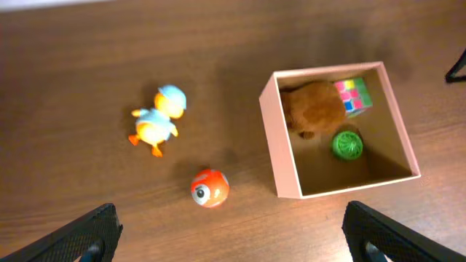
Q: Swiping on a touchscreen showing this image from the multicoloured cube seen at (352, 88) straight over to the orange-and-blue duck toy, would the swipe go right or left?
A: left
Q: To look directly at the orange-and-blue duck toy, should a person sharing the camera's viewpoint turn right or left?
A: left
